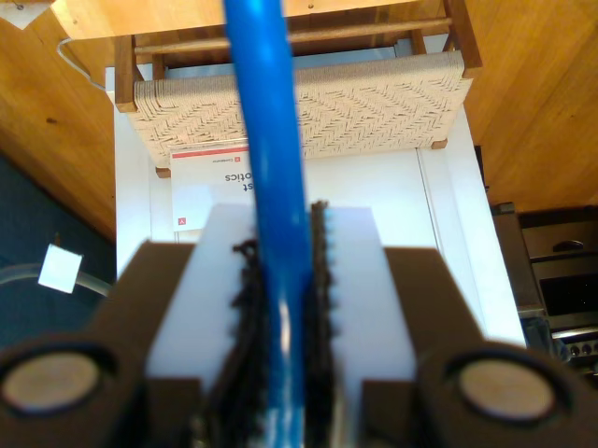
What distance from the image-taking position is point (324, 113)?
155.9 centimetres

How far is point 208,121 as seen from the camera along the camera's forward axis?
1.525 metres

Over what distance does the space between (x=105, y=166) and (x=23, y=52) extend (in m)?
0.736

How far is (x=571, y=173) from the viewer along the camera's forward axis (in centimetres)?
291.0

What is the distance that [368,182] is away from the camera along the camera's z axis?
1.801 meters

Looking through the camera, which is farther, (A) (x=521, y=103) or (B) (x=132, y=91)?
(A) (x=521, y=103)

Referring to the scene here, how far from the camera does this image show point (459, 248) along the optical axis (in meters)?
1.712

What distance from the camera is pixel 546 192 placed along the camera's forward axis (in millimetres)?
3123

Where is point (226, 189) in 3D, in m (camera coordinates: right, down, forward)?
(-0.228, -0.092, 1.636)

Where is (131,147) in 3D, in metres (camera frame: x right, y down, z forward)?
(-0.546, -0.232, 1.787)

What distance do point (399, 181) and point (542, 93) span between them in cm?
83.4

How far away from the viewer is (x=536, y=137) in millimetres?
2532

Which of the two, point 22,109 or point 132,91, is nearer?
point 132,91

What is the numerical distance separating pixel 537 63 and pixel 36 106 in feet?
5.866

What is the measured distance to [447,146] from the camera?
1.825 meters

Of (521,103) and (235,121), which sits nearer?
(235,121)

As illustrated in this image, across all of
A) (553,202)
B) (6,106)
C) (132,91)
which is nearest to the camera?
(132,91)

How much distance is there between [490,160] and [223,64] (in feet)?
4.706

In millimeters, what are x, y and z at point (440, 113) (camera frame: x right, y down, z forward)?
(377, -305, 1601)

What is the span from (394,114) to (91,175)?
4.964ft

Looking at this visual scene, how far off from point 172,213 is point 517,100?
141.7 cm

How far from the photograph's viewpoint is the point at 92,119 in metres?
2.139

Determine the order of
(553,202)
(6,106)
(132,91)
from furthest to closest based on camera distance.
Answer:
(553,202) → (6,106) → (132,91)
